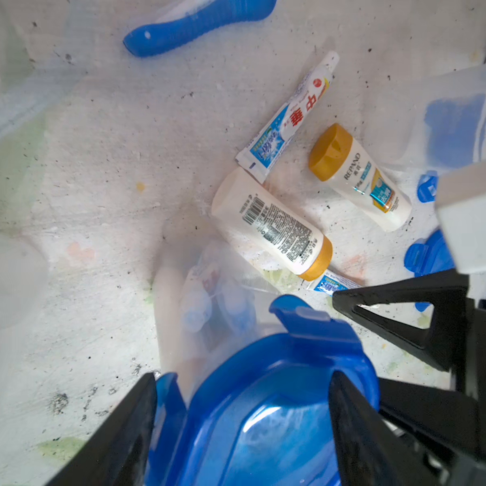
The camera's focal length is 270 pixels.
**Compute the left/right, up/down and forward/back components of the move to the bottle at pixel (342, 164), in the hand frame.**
Right by 8.0 centimetres / up by 3.5 centimetres / forward by 16.4 centimetres.

